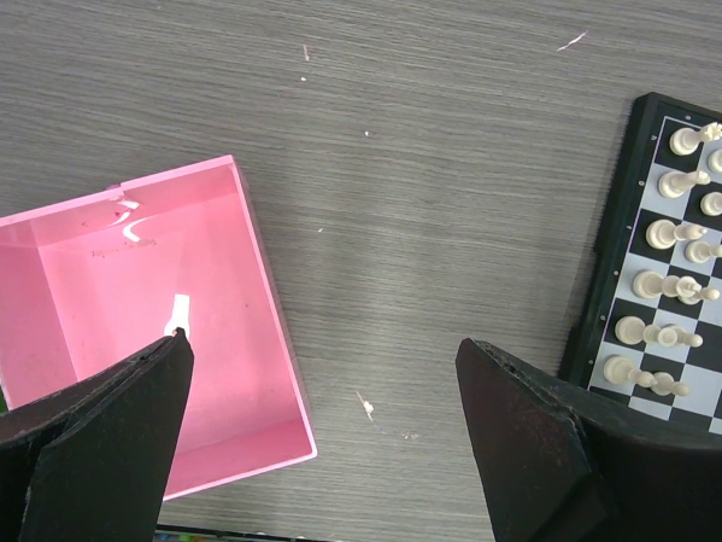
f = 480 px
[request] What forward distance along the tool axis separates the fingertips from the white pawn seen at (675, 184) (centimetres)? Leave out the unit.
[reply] 16.7
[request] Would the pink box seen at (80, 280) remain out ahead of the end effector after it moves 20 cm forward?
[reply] no
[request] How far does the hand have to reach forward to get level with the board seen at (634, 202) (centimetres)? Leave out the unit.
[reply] 16.7
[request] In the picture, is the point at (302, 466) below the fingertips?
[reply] yes
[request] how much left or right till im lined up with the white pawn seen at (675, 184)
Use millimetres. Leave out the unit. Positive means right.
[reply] 226
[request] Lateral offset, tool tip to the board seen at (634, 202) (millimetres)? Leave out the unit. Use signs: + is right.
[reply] 207
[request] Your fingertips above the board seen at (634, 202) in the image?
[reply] no
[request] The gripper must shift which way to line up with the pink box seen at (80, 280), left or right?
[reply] left
